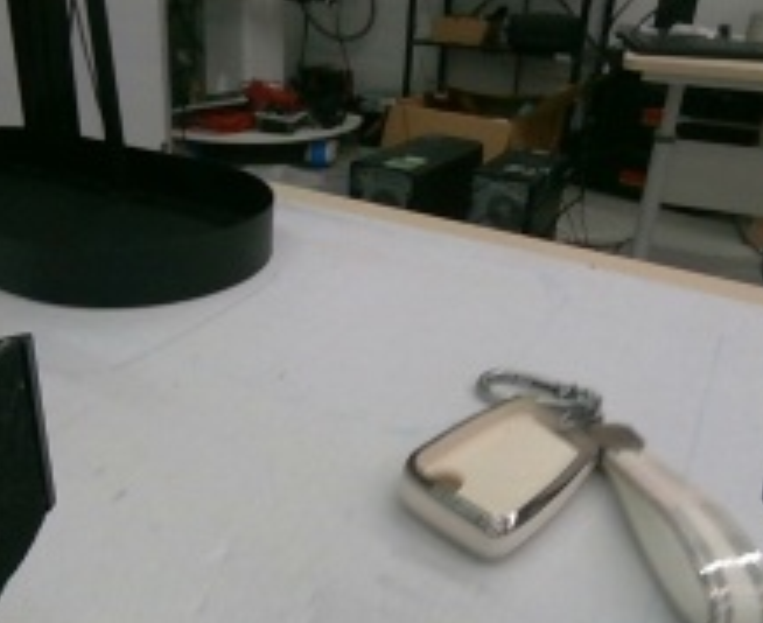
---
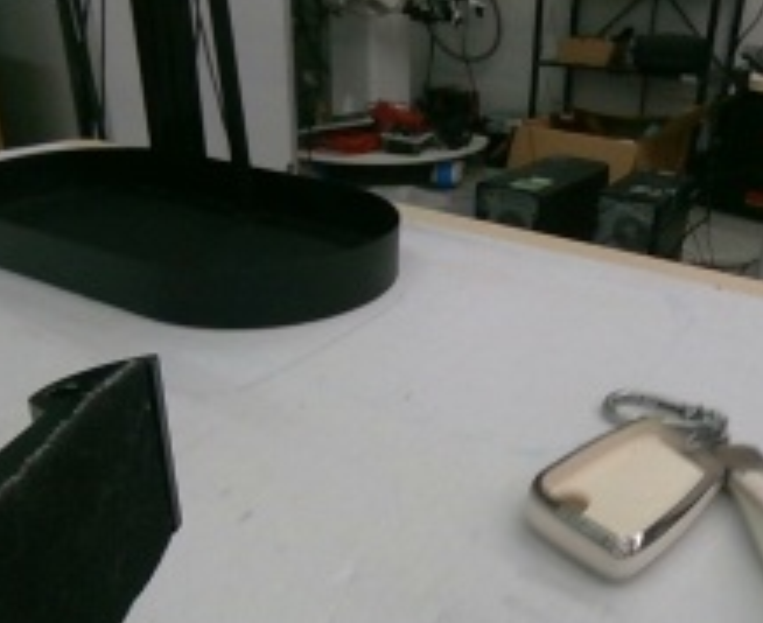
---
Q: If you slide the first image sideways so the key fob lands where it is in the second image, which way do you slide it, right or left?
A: Right
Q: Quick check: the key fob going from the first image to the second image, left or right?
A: Right
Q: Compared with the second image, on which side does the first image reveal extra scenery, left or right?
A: Right
